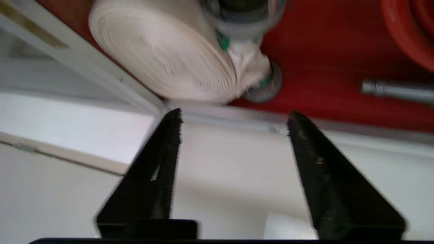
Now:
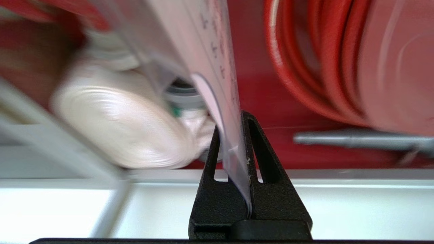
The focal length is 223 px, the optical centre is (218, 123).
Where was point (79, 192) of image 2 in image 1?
[122, 114]
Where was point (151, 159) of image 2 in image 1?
[191, 92]
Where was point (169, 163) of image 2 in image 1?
[210, 98]
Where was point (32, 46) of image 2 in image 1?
out of view
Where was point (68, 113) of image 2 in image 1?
[103, 37]
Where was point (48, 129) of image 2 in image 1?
[84, 55]
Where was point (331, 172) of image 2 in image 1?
[397, 134]
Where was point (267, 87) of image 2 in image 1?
[345, 17]
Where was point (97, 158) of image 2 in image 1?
[137, 87]
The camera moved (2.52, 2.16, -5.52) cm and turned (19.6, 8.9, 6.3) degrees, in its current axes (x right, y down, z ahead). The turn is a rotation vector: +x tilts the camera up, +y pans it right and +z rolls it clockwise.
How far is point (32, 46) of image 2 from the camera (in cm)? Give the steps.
Same point in image 1: out of view, so can't triangulate
Estimated depth ≈ 33.3 cm
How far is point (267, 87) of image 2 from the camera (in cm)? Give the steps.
Same point in image 1: (345, 17)
Lens distortion: small
Without the rotation = (345, 17) rotated by (-19.6, -8.9, -6.3) degrees = (287, 95)
Disparity in x = 287 - 267 = 20 px
Pixels from centre = 287 - 218 = 69 px
Depth = (focal length · move right - pixels from centre · move ahead) / disparity = (223 · 2.52 - 69 · (-5.52)) / 20 = (561.96 - (-380.88)) / 20 = 942.84 / 20 = 47.1 cm
